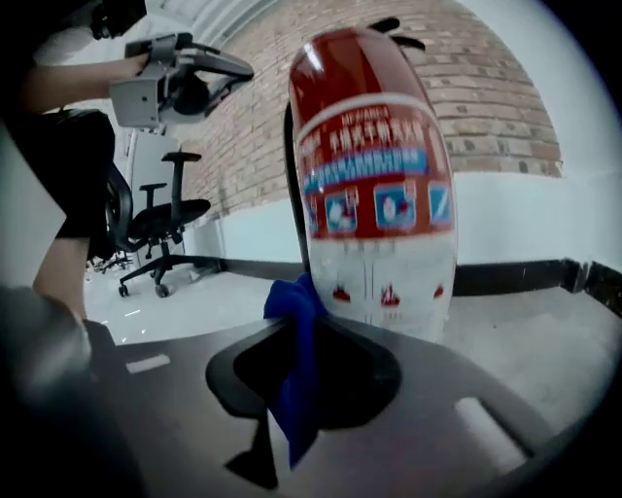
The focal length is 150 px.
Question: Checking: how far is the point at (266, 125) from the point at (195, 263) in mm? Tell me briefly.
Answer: Straight line: 911 mm.

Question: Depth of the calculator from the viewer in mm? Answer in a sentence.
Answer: The camera can't see the calculator from here.

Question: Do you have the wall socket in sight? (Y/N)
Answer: N.

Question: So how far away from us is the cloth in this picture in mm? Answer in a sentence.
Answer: It's roughly 96 mm from the lens.

